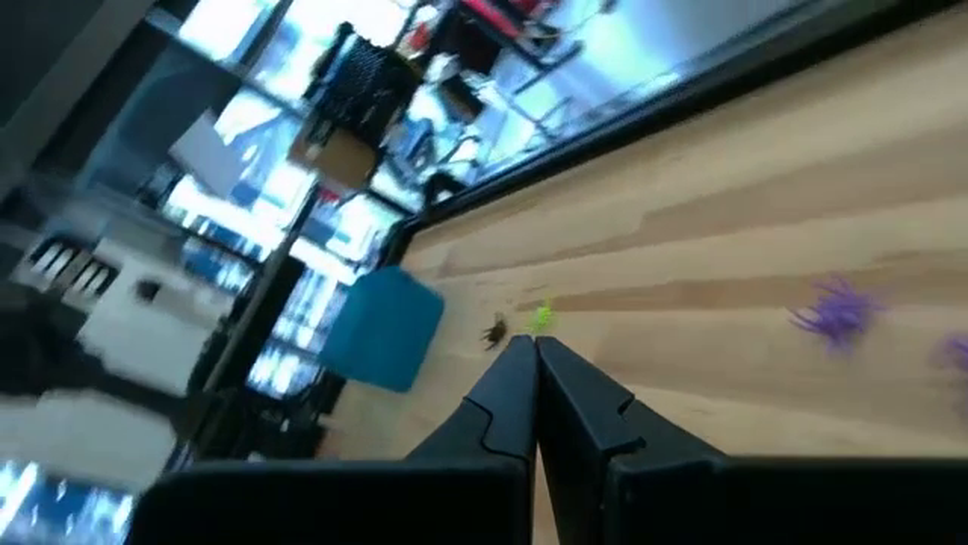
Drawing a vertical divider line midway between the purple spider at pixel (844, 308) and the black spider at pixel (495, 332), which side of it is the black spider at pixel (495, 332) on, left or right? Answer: Left
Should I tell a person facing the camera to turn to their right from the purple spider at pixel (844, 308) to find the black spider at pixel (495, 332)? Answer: Yes
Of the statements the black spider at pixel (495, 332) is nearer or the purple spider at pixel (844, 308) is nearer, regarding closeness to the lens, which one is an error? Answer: The black spider is nearer
